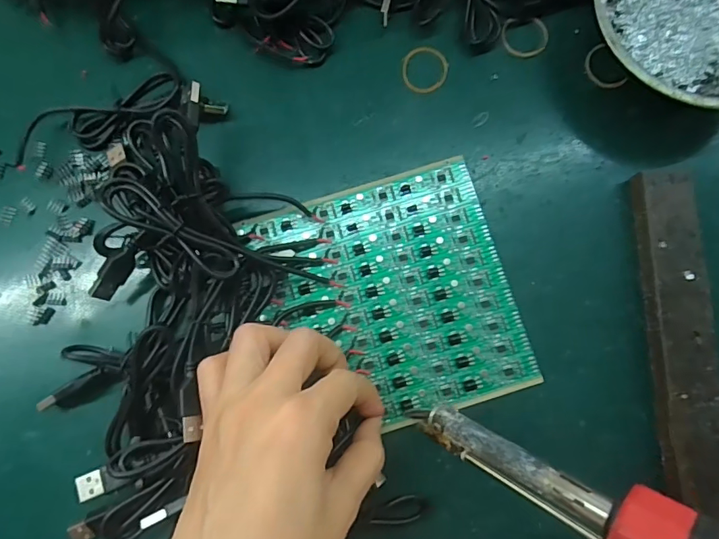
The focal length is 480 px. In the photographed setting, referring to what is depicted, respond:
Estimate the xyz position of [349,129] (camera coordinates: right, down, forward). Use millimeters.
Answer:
(-6, -89, 303)

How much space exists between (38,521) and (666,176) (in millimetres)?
405

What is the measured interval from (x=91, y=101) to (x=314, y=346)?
0.215m

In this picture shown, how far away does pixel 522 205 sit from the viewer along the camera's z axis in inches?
11.49

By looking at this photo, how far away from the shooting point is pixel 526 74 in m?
0.306

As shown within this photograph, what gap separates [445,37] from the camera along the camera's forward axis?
30.4 centimetres

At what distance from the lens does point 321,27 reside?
0.304m

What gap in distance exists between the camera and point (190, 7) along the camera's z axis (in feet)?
1.035

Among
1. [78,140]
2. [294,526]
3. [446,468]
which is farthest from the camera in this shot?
[78,140]

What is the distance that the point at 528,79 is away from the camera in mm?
306

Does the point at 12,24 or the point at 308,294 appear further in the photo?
the point at 12,24

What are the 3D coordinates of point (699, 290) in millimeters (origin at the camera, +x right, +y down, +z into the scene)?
(188, 12, 263)

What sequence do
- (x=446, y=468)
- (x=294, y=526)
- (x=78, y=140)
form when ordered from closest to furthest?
(x=294, y=526)
(x=446, y=468)
(x=78, y=140)

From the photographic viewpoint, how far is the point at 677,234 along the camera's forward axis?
0.270 m

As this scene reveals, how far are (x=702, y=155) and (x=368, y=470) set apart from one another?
0.278 m

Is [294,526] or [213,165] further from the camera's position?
[213,165]

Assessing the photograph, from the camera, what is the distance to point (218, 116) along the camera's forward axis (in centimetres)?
29.9

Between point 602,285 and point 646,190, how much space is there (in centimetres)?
6.1

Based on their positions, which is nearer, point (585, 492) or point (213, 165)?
point (585, 492)

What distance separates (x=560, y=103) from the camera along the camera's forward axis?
0.304m

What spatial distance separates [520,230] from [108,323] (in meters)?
0.255

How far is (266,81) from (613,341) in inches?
10.33

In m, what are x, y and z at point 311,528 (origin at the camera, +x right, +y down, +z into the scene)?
(-0.019, 0.101, 0.188)
